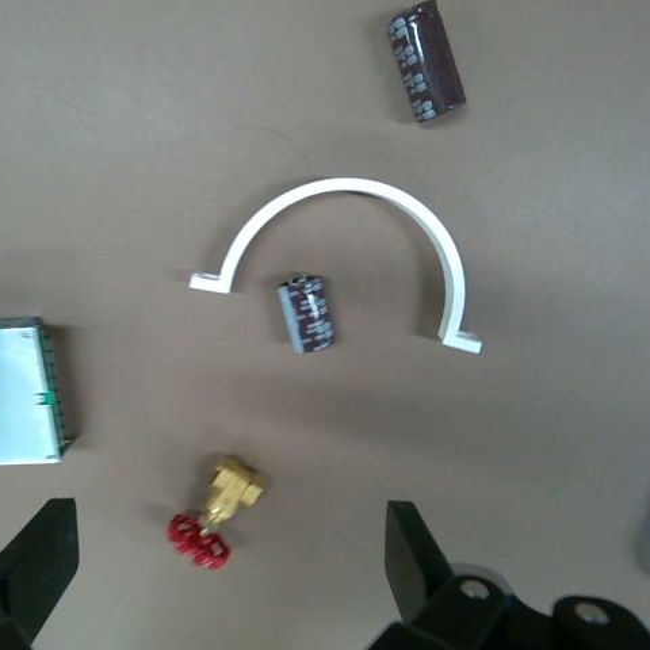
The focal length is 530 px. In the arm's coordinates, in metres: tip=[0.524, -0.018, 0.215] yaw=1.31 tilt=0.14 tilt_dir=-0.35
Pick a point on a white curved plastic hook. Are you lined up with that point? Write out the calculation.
White curved plastic hook: pixel (220, 283)
Spot straight below the gripper: (253, 347)
Gap right in the picture ≈ -0.020 m
Gap up in the picture ≈ 0.051 m
Picture right, in the arm's axes = (cos(yaw), sin(yaw)) = (cos(1.31), sin(1.31)) = (0.258, 0.966)
Picture up, in the arm's axes = (-sin(yaw), cos(yaw)) = (-0.966, 0.258)
Move = gap right × picture right + gap up × picture up = -0.020 × (0.258, 0.966) + 0.051 × (-0.966, 0.258) = (-0.054, -0.006) m
New position = tip + move = (0.524, -0.018) + (-0.054, -0.006) = (0.470, -0.024) m
Distance to move = √((-0.054)² + (-0.006)²) = 0.054 m
Lined up (within 0.02 m)? 0.054 ≥ 0.02, so no
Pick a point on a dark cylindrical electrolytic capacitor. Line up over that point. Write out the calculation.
Dark cylindrical electrolytic capacitor: pixel (417, 34)
Spot straight below the gripper: (253, 347)
Gap right in the picture ≈ 0.101 m
Gap up in the picture ≈ 0.194 m
Picture right, in the arm's axes = (cos(yaw), sin(yaw)) = (cos(1.31), sin(1.31)) = (0.258, 0.966)
Picture up, in the arm's axes = (-sin(yaw), cos(yaw)) = (-0.966, 0.258)
Move = gap right × picture right + gap up × picture up = 0.101 × (0.258, 0.966) + 0.194 × (-0.966, 0.258) = (-0.161, 0.148) m
New position = tip + move = (0.524, -0.018) + (-0.161, 0.148) = (0.363, 0.130) m
Distance to move = √((-0.161)² + 0.148²) = 0.219 m
Already lined up (within 0.02 m)? 0.219 ≥ 0.02, so no
